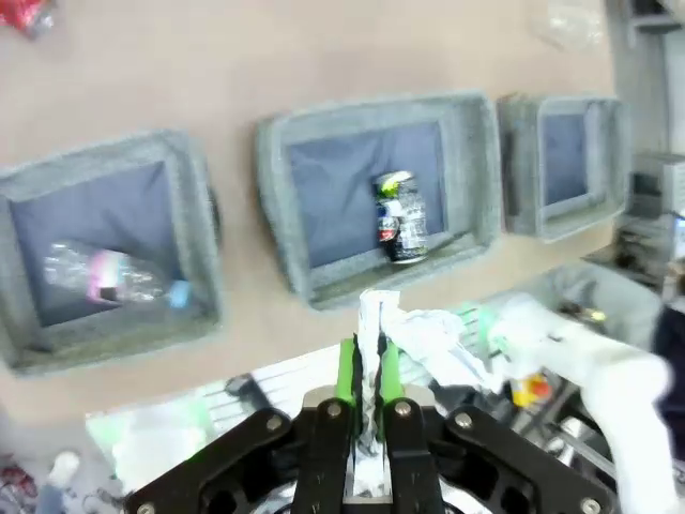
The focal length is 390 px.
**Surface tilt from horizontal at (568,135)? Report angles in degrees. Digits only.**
0

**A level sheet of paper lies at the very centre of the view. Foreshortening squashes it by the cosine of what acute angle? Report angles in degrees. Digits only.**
26

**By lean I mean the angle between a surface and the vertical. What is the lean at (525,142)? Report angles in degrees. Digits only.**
3

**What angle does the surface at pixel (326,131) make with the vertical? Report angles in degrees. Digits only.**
75

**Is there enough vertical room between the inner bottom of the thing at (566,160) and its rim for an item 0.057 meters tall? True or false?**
True

